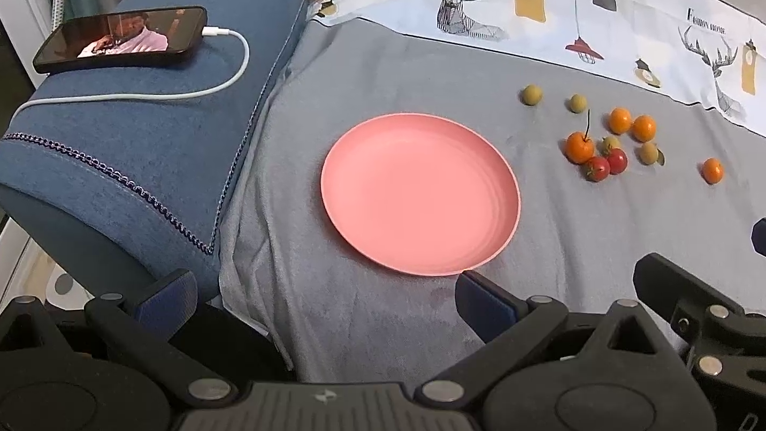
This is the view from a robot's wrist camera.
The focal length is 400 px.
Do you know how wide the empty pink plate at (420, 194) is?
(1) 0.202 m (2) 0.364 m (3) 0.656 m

(1) 0.202 m

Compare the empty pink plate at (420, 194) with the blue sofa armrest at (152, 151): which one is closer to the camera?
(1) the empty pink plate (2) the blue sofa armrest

(2) the blue sofa armrest

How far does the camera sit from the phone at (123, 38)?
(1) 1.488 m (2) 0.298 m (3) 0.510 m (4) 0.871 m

(2) 0.298 m

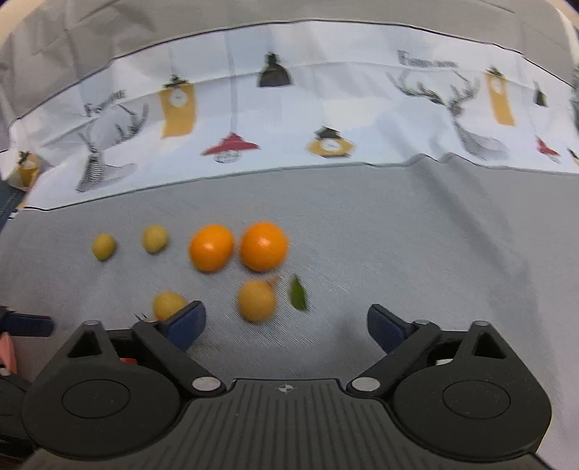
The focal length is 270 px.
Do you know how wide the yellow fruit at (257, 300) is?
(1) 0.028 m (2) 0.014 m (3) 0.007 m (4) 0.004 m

(1) 0.028 m

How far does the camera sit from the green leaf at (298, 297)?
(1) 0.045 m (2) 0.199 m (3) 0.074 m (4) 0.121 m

(2) 0.199 m

